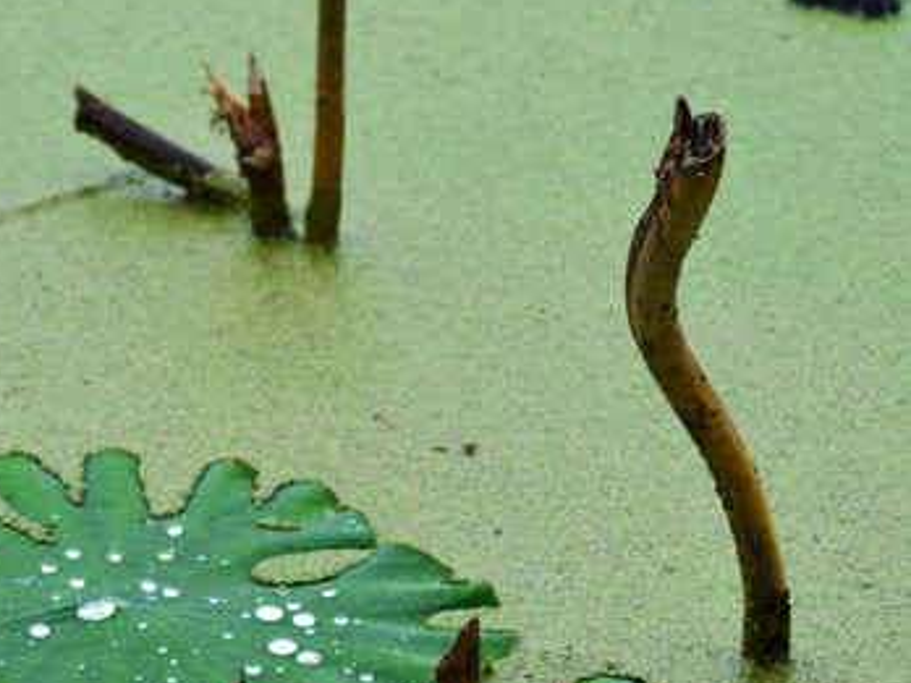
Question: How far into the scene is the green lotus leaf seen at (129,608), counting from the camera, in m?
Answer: 1.012 m.

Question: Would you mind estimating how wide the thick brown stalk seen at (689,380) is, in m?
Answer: 0.015 m.

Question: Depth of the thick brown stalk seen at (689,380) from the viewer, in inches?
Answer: 36.6 in.

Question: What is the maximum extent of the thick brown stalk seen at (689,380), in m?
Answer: 0.175 m.

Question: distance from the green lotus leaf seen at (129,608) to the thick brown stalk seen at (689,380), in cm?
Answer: 20.8 cm.

